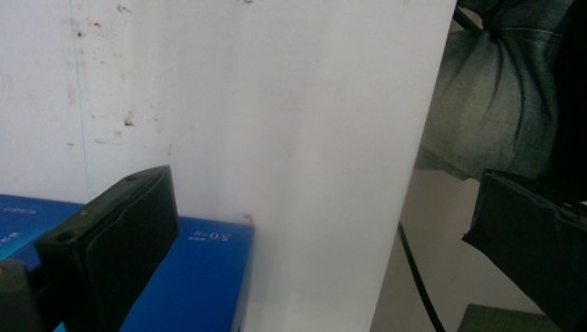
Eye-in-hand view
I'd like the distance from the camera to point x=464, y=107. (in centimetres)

It's about 36.1 centimetres away.

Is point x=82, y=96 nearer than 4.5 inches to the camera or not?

No

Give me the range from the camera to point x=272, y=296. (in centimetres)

31.6 centimetres or so.

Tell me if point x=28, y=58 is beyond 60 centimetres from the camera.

No

